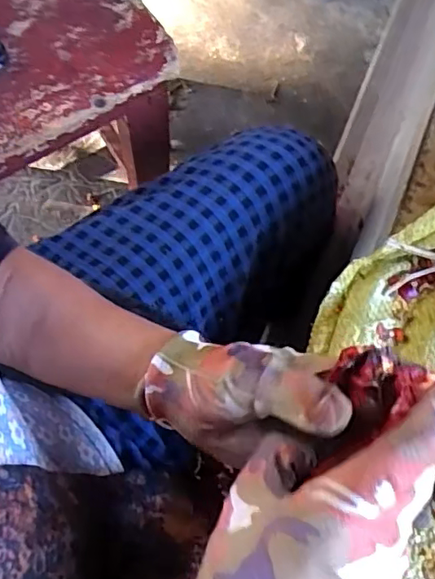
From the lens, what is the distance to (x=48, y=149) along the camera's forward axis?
49.2 centimetres

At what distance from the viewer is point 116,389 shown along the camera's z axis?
341 millimetres

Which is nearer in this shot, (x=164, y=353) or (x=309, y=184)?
(x=164, y=353)

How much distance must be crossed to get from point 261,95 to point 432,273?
2.690 feet

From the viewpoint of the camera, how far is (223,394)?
10.90 inches

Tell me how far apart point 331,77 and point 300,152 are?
0.740m

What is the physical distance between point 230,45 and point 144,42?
67.7cm

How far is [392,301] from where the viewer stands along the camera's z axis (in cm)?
39.3

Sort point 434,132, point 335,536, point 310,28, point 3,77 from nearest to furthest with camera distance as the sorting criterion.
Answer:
point 335,536, point 434,132, point 3,77, point 310,28

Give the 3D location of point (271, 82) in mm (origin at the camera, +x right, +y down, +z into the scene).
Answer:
(103, -397, 1127)

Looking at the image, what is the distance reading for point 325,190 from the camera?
48.8cm

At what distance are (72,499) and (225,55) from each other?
988 millimetres

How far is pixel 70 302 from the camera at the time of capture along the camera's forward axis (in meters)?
0.361

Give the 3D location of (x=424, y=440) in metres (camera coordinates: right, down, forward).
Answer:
(0.077, 0.057, 0.224)

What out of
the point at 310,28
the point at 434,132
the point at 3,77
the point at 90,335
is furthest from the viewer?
the point at 310,28

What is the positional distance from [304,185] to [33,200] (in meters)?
0.630

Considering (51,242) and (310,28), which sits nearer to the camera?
(51,242)

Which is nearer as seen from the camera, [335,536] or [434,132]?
[335,536]

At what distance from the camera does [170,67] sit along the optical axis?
50.5 centimetres

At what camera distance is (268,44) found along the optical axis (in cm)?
116.7

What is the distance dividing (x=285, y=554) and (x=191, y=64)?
1051 mm

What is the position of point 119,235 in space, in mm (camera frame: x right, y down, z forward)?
(-77, -42, 453)

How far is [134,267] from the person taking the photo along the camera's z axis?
0.447 metres
